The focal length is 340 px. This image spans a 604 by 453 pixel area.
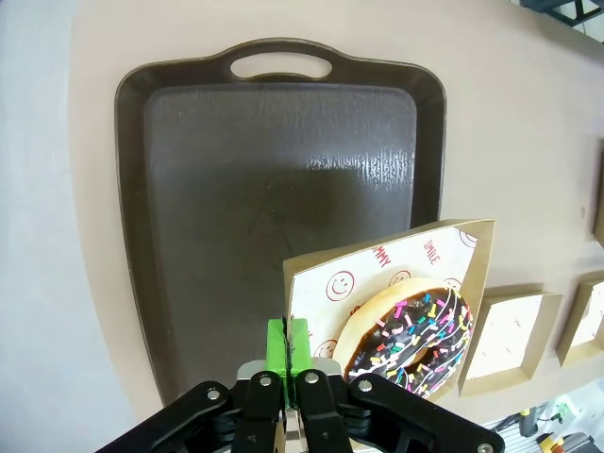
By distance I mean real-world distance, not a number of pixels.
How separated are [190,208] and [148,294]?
0.10 meters

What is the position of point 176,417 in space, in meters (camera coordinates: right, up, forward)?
(-0.033, -0.051, 0.082)

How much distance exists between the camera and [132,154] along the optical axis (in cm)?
27.7

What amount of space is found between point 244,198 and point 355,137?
0.378 ft

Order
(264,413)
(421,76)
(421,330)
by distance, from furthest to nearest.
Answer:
(421,76), (421,330), (264,413)

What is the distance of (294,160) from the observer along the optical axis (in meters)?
0.30

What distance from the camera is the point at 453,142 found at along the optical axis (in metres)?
0.31

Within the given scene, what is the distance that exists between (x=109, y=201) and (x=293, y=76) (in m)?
0.21

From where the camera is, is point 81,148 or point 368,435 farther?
point 81,148

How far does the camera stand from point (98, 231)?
30.8cm

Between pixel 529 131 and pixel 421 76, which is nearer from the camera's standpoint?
pixel 421 76

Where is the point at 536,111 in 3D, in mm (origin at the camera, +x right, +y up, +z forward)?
(277, 140, 308)

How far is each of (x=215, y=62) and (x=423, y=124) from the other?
19.5cm

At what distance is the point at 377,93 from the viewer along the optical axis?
0.953ft

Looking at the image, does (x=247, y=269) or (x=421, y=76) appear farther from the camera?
(x=247, y=269)

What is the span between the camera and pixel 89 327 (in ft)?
1.11

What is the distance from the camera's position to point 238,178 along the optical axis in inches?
11.88

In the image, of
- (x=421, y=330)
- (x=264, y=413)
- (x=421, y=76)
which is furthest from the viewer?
(x=421, y=76)

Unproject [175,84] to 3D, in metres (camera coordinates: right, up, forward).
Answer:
(-0.107, 0.132, 0.270)

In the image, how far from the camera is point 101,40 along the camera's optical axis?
255 mm

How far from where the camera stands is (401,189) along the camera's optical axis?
0.32m

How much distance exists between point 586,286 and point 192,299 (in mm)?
524

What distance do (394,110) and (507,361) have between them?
381 millimetres
